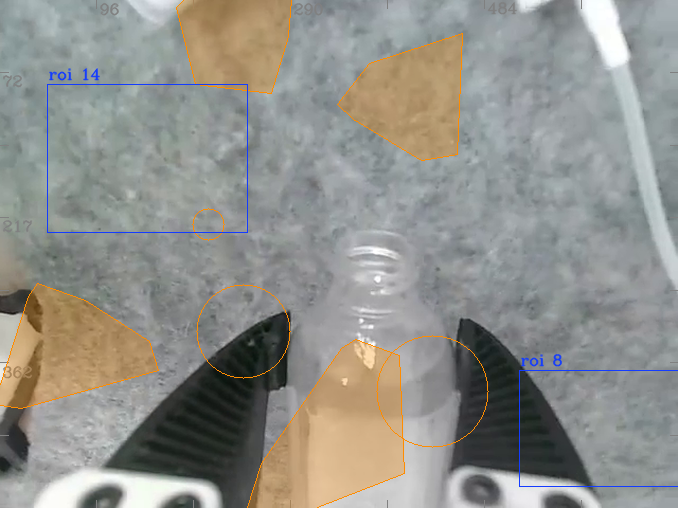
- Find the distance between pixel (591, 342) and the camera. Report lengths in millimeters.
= 139
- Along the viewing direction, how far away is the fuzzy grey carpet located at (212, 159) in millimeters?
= 123
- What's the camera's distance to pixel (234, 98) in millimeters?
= 117
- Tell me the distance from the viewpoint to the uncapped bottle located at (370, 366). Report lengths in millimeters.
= 127
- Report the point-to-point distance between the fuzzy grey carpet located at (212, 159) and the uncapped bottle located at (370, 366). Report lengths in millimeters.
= 68
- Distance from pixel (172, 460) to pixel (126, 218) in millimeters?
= 72
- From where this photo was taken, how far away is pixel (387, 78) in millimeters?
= 113
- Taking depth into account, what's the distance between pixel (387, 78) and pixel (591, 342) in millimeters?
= 94
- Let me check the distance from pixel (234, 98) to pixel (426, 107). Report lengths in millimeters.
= 47
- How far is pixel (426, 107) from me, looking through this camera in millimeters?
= 115
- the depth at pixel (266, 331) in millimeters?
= 124
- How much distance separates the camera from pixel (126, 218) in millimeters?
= 131
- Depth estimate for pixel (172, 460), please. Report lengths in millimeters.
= 83
